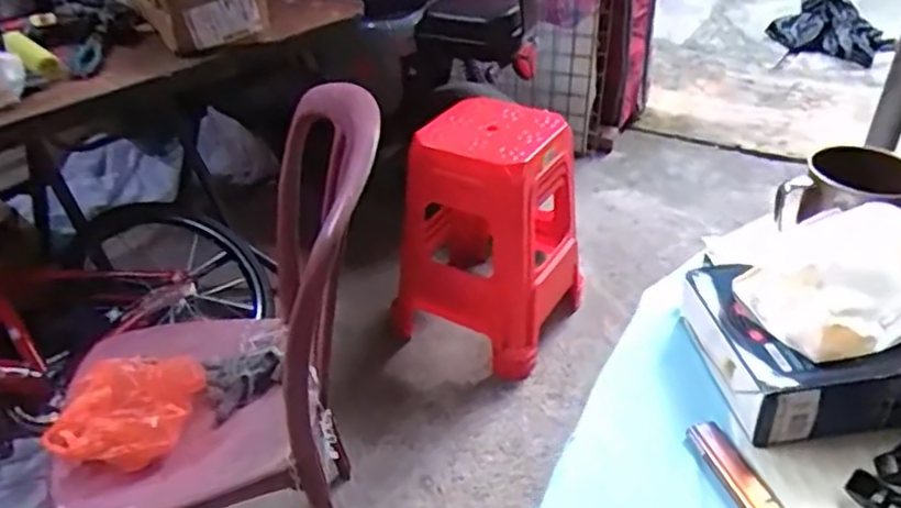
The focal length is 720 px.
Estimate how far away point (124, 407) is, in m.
0.994
